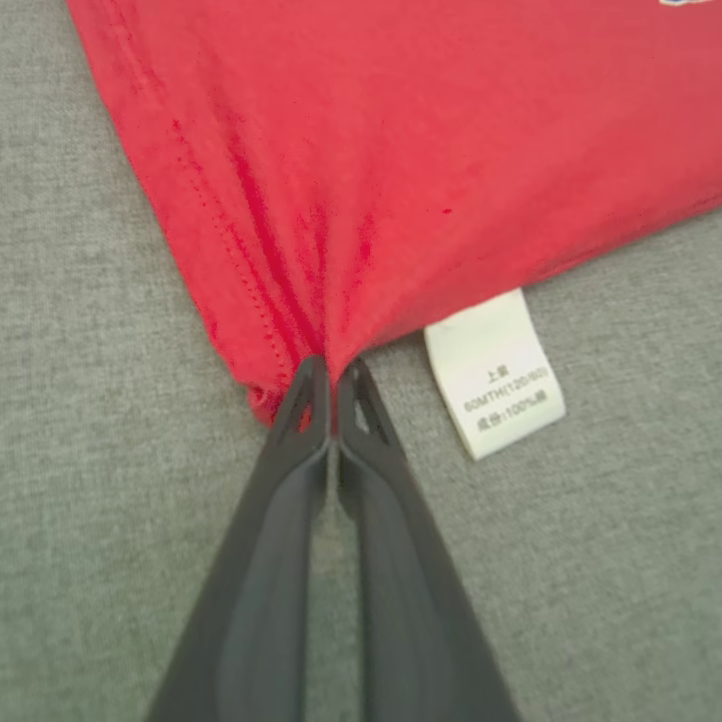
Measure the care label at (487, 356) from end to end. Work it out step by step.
Actual size ~ 3.1 cm
Edge pixels: (468, 308), (519, 438)
Apparent size = sqrt((519 - 468)**2 + (438 - 308)**2) = 140 px
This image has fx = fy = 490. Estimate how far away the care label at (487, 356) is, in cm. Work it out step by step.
Distance from the camera = focal length * actual size / apparent size = 490 * 3.1 / 140 = 10.8 cm
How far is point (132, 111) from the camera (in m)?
0.124
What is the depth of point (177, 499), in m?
0.095
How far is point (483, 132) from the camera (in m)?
0.137
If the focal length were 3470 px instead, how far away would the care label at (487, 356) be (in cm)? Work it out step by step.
Distance from the camera = focal length * actual size / apparent size = 3470 * 3.1 / 140 = 76.8 cm
